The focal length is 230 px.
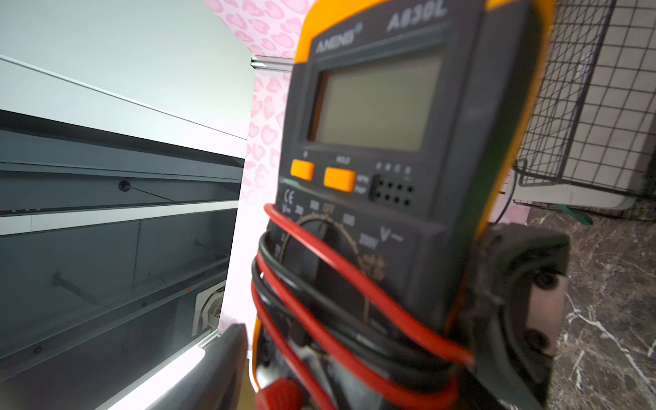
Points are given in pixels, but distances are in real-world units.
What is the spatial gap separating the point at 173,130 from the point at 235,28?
1.366m

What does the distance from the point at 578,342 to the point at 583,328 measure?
0.080 ft

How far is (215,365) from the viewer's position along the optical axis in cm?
6.6

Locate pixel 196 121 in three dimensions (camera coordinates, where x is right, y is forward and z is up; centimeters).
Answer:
(-104.3, 185.9, 63.4)

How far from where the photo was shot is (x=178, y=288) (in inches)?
93.53

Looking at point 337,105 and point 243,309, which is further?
point 243,309

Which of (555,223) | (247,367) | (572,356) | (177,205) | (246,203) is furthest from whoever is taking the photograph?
(177,205)

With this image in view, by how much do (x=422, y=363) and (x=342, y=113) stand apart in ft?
0.205

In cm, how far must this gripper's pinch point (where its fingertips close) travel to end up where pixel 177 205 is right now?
214.7

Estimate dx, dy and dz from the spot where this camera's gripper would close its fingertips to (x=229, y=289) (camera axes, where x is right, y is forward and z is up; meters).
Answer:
(-0.397, 0.861, -0.273)

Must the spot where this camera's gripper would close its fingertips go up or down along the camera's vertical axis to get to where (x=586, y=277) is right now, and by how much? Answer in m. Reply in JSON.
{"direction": "down", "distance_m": 0.065}

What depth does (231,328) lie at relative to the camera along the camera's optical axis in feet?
0.266

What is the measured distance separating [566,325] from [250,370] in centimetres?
58.2

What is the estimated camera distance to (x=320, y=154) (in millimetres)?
72

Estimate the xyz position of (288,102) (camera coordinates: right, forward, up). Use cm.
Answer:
(-1.3, 8.4, 3.5)

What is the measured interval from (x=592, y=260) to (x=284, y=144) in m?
0.572

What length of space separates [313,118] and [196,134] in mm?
2186

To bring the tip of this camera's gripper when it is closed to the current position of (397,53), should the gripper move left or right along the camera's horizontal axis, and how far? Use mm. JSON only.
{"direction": "right", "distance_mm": 17}

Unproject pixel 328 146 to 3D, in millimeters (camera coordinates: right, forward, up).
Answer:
(1, 71, 17)

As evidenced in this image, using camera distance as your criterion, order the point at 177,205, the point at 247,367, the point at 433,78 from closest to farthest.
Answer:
the point at 433,78 → the point at 247,367 → the point at 177,205

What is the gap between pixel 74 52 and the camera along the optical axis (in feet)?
3.712

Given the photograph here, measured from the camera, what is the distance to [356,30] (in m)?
0.065

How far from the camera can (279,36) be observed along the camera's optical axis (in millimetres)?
676

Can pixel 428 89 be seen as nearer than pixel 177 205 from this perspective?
Yes

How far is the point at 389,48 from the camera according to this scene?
5.8 centimetres

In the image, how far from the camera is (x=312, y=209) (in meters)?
0.070
